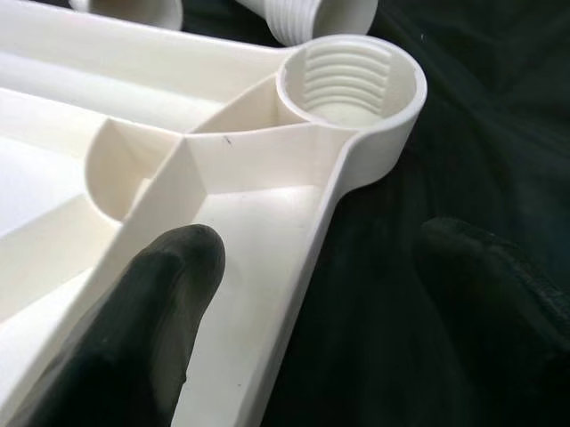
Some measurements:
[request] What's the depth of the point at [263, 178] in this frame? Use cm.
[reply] Estimated at 14.9 centimetres.
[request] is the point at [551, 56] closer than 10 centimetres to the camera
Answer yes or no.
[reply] no
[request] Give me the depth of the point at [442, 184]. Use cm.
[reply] Looks like 15.7 centimetres.
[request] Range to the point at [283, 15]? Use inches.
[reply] It's roughly 7.5 inches from the lens.
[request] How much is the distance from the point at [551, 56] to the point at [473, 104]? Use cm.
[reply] I get 6.3 centimetres.
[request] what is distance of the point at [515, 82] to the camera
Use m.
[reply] Its depth is about 0.194 metres.
